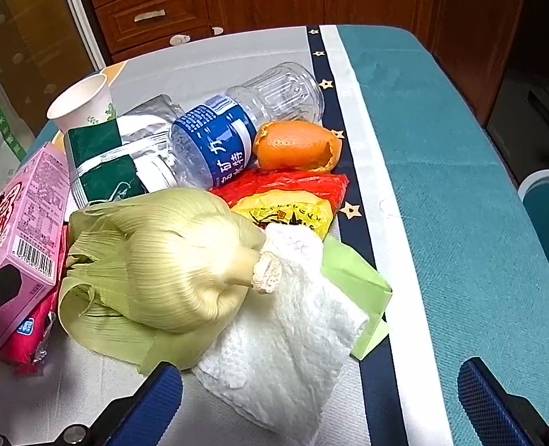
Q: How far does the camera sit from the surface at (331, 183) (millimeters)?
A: Somewhere near 223 mm.
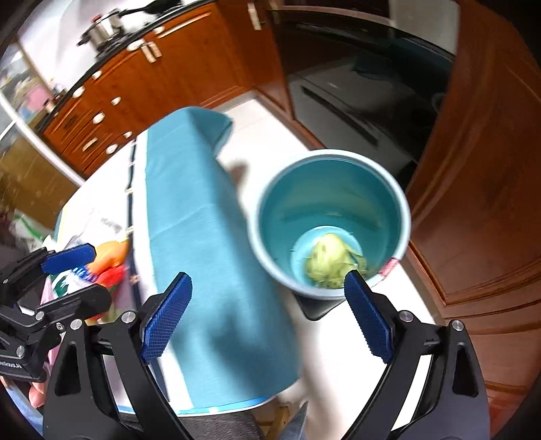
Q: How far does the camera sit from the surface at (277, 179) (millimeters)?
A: Somewhere near 332 mm.
